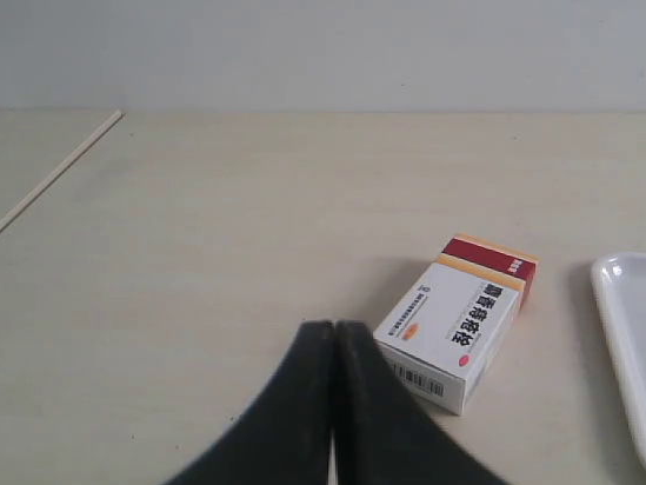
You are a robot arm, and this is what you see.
Now determine: the point at (219,347) or the point at (40,274), which is farther from the camera?
point at (40,274)
distance from camera to the point at (639,47) in inches? Round it.
23
The point at (332,232) is how far from the camera in inches? Round it.
19
Who's farther from the camera here, the point at (639,10) or the point at (54,446)?
point at (639,10)
How far is the point at (219,213) from where the picture was taken in inches? Round it.
20
